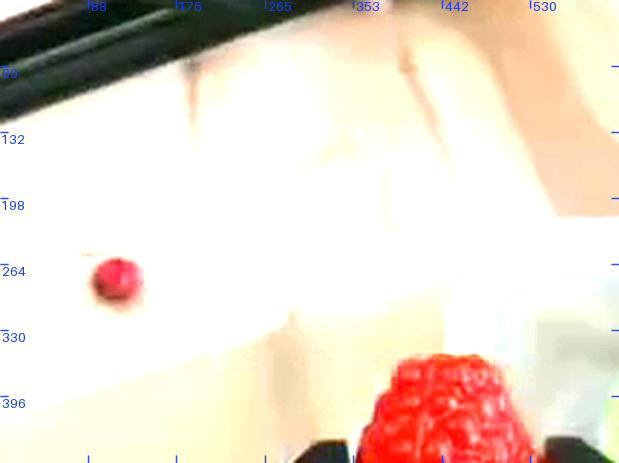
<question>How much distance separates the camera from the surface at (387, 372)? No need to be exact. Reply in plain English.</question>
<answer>About 390 mm from the camera.</answer>
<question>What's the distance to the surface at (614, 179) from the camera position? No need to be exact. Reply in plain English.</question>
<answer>Close to 419 mm.</answer>
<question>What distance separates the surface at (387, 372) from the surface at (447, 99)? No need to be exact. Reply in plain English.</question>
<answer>Somewhere around 163 mm.</answer>
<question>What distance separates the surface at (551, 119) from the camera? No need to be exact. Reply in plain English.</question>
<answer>It's roughly 455 mm from the lens.</answer>
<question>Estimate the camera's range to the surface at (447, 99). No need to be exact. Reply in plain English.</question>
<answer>It's 484 mm away.</answer>
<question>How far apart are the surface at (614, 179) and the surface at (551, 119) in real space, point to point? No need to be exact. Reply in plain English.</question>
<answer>Best guess: 51 mm.</answer>
